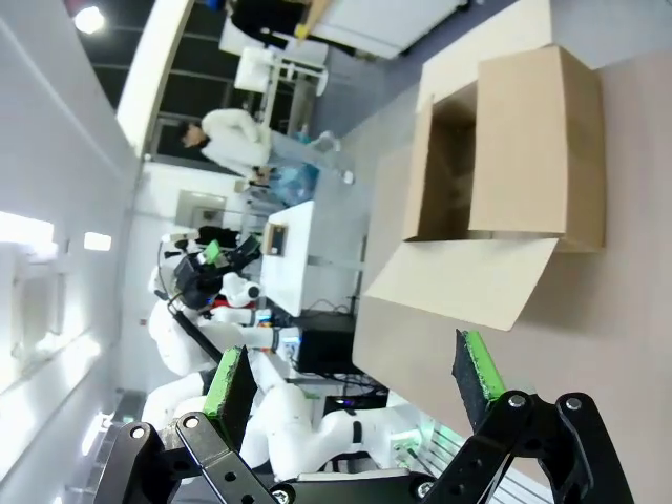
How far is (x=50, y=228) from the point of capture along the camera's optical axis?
2.450 m

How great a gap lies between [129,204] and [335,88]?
3.067m

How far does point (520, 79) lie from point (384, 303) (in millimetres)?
638

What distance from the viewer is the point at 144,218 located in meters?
4.770

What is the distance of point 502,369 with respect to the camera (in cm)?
54.8

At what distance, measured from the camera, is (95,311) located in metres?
3.686

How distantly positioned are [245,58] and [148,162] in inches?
75.34

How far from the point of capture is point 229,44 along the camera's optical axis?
4569 millimetres

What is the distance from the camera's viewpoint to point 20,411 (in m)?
1.918

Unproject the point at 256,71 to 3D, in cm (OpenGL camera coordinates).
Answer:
(-101.5, 239.7, -439.1)

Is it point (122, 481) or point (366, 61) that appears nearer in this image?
point (122, 481)

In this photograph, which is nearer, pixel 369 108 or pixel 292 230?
pixel 292 230

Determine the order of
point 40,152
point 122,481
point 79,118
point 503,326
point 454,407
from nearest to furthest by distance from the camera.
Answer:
point 122,481 → point 503,326 → point 454,407 → point 40,152 → point 79,118

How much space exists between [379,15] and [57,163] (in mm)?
2680

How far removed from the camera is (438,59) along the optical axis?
635 mm

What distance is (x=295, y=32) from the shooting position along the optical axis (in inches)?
103.38

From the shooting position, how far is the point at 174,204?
4890 mm

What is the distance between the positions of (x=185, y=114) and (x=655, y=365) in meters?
5.573

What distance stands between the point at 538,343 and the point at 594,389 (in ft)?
0.388

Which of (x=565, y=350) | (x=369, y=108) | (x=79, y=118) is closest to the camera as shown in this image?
(x=565, y=350)

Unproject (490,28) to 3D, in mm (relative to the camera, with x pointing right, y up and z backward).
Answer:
(245, 369, -497)

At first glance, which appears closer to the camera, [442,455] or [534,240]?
[534,240]

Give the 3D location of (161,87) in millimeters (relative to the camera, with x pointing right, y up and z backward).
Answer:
(-2467, 2434, -4619)
